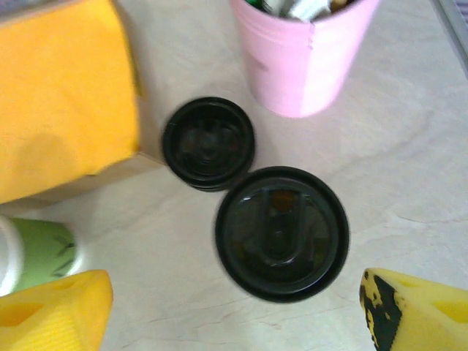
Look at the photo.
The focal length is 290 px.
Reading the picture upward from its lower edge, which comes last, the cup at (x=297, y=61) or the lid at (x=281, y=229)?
the cup
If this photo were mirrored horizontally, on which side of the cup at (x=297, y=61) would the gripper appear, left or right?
right
